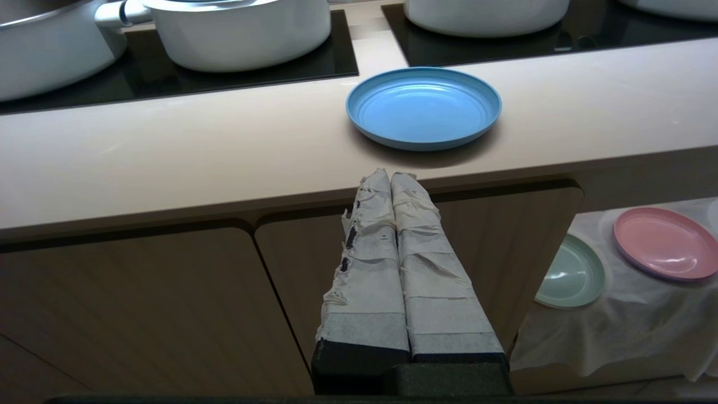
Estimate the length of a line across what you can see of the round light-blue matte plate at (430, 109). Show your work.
Physical span ≈ 19.4 cm
Edge pixels: (346, 109), (501, 109)
Apparent span = 501 - 346 = 155 px
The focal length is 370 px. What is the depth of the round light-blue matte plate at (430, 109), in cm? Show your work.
Distance = focal length * physical span / apparent span = 370 * 19.4 / 155 = 46.3 cm
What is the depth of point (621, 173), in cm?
43.2
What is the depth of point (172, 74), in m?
0.646
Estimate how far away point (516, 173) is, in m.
0.409
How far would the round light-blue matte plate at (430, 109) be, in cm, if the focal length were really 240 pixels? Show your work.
Distance = focal length * physical span / apparent span = 240 * 19.4 / 155 = 30.0 cm
